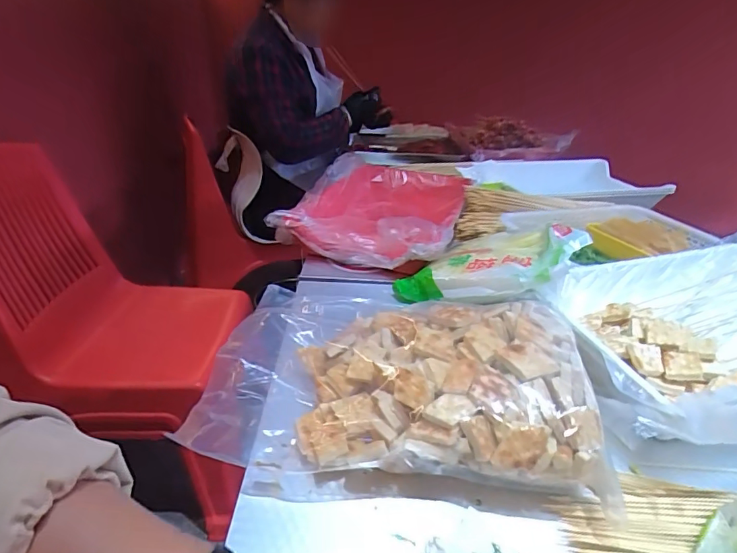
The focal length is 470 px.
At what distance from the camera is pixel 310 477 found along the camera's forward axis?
39.9 centimetres

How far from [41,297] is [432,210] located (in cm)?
76.2

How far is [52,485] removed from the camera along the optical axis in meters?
0.223

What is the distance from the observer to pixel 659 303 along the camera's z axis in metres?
0.605

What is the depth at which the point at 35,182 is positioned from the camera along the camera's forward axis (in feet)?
2.998

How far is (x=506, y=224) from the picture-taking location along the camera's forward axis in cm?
78.4

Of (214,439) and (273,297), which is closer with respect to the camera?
(214,439)

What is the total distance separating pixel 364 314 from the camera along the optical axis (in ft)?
1.844

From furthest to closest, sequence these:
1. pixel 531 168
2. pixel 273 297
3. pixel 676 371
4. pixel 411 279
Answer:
pixel 531 168 → pixel 411 279 → pixel 273 297 → pixel 676 371

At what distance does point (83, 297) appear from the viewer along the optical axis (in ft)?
3.095

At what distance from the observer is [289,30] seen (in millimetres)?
1242

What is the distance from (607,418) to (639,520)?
81 mm

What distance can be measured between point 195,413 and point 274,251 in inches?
39.21

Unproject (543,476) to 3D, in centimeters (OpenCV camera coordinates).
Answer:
(13.7, 15.6, 36.5)

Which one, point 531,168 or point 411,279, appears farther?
point 531,168

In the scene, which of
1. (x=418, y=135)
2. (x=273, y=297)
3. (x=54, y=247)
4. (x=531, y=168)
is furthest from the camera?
(x=418, y=135)

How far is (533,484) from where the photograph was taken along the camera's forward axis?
0.390 m

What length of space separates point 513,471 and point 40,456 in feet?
1.017

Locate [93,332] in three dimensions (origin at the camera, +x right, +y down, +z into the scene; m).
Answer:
(-0.536, 0.108, 0.910)

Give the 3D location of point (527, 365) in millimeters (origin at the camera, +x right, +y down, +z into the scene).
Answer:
(136, 76, 399)

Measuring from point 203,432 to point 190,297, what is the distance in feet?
2.191

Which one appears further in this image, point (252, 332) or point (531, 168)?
point (531, 168)

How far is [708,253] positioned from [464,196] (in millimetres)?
385
